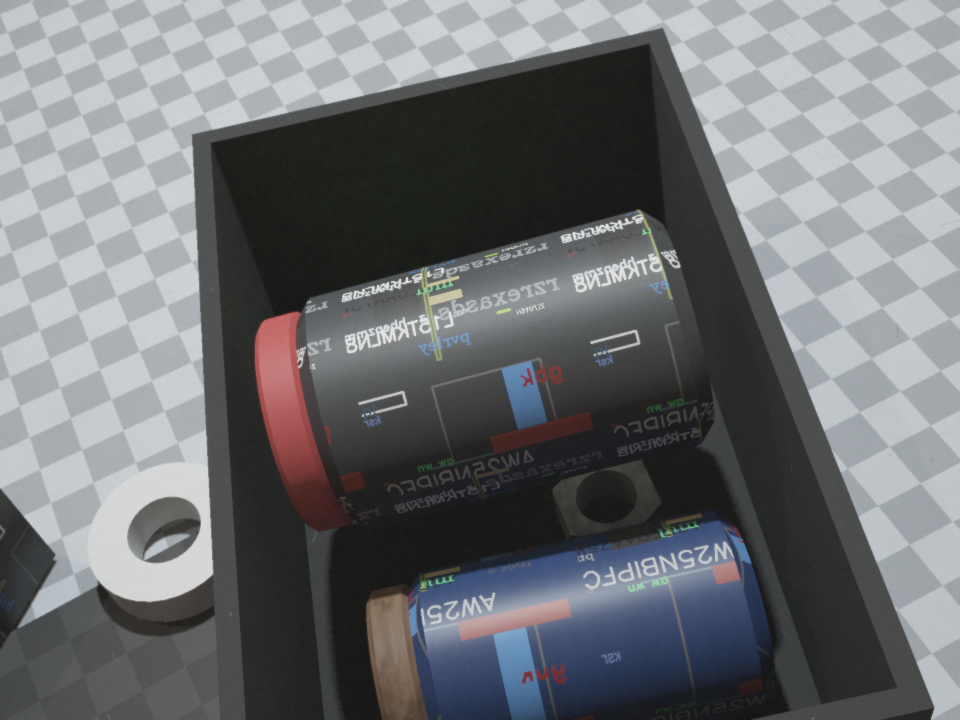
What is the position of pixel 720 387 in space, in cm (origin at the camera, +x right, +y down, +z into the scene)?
(10.1, 1.2, 55.7)

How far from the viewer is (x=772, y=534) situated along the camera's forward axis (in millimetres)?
511

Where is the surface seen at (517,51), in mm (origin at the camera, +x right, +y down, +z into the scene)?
(21, -172, 737)

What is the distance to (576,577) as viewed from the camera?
0.453 metres

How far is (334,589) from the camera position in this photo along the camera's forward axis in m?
0.546

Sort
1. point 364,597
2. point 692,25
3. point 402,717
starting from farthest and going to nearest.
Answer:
1. point 692,25
2. point 364,597
3. point 402,717

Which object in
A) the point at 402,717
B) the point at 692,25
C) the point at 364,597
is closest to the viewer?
the point at 402,717

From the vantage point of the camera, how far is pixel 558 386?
43.2cm

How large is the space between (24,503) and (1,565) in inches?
2.41

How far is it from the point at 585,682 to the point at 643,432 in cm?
8.5

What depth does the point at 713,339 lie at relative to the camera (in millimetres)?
547

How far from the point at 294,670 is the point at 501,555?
8.5cm

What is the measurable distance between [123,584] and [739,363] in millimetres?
264

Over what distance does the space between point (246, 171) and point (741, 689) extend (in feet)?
0.952

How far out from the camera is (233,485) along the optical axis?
1.460 ft

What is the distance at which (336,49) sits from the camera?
76.1 cm

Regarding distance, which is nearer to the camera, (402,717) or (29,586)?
(402,717)

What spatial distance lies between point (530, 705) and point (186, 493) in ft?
0.647

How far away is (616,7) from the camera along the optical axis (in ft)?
2.451

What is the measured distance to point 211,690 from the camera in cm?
53.0

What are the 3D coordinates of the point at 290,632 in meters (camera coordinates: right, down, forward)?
(-0.069, 0.100, 0.485)

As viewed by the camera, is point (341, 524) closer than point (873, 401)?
Yes

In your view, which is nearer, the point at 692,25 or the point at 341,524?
the point at 341,524
